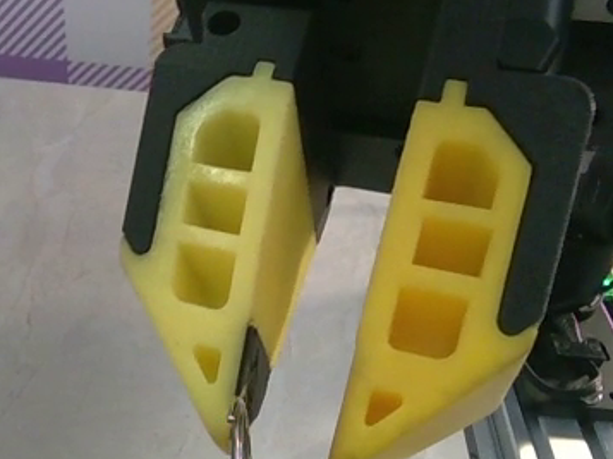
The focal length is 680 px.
The spot at pixel (421, 38) has a depth from the camera of 5.0 inches.
The real-world distance between the spot at pixel (179, 458) and the spot at pixel (176, 98) is approximately 9.6 inches.
The depth at the spot at pixel (176, 98) is 4.7 inches.
The Euclidean distance from the spot at pixel (280, 7) to the spot at pixel (596, 81) measures 2.5 inches.
A string stretched from the spot at pixel (67, 312) to the spot at pixel (421, 38) would measure 12.4 inches.
